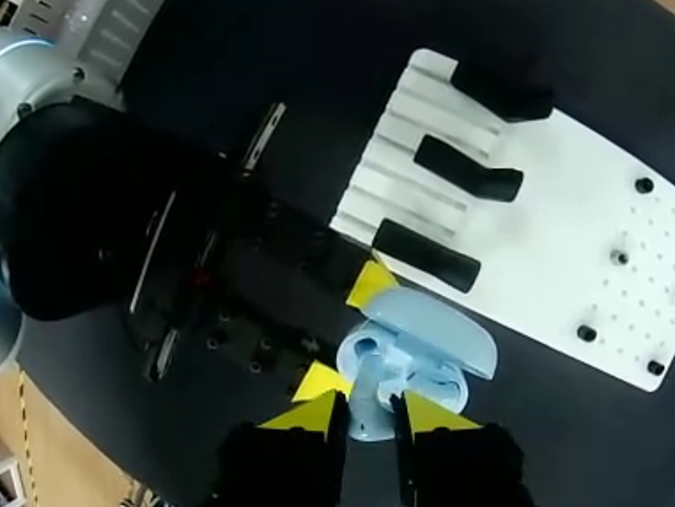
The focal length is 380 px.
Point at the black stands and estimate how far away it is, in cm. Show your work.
Position in the image: (463, 171)
Edge pixels: (417, 151), (516, 191)
Apparent span = √((516 − 417)² + (191 − 151)²) = 107 px
True span ≈ 6.5 cm
Depth = focal length × true span ÷ apparent span = 380 × 6.5 ÷ 107 = 23.1 cm
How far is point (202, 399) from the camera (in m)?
0.28
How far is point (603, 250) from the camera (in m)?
0.24
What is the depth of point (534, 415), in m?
0.26
